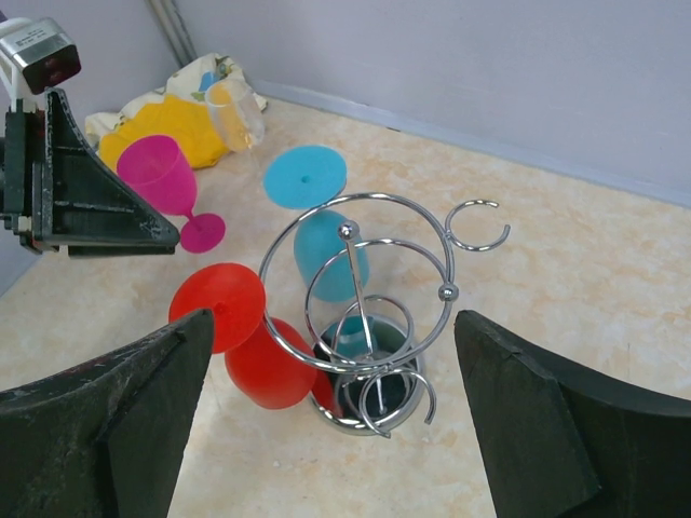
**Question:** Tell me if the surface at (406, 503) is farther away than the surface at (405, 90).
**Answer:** Nope.

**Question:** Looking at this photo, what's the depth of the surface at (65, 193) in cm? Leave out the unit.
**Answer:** 27.5

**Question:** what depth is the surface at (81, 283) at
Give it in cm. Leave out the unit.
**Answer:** 63.9

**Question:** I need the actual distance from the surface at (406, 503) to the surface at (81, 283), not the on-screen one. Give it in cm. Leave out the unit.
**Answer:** 55.3

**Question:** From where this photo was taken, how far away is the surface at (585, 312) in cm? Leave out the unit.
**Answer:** 52.2

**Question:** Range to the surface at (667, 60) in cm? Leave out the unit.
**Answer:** 47.5

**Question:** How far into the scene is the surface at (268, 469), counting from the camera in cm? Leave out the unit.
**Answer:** 47.4

